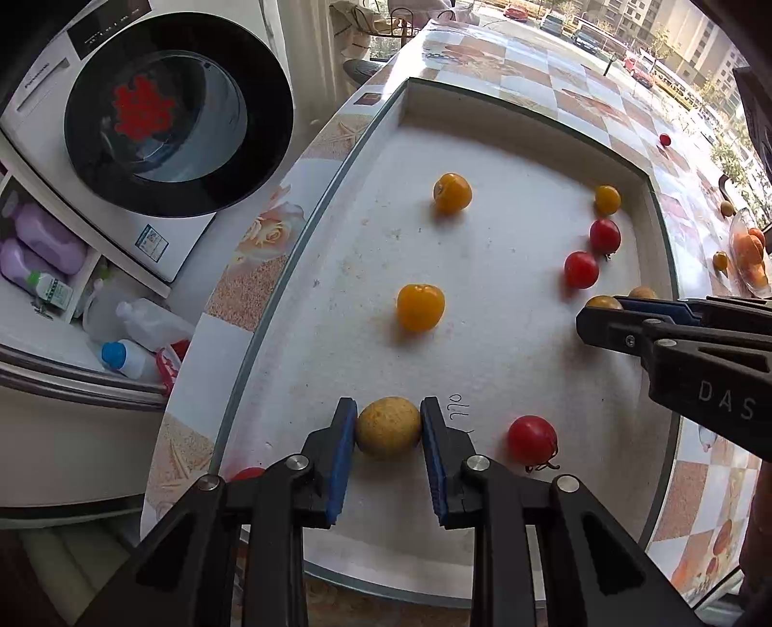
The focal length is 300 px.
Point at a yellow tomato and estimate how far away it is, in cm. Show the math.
Pixel: (419, 303)
Opposite edges: (396, 308), (444, 308)
Span in the image = 444 - 396 = 48 px
Real span ≈ 2.1 cm
Distance from the camera = focal length * real span / span in the image = 300 * 2.1 / 48 = 13.1 cm
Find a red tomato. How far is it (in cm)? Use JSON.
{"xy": [580, 266], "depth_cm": 13.4}
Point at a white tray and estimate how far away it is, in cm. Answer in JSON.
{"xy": [505, 349], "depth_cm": 13.7}
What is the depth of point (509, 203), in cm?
16.4
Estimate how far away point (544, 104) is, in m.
0.214
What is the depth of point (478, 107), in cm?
16.9
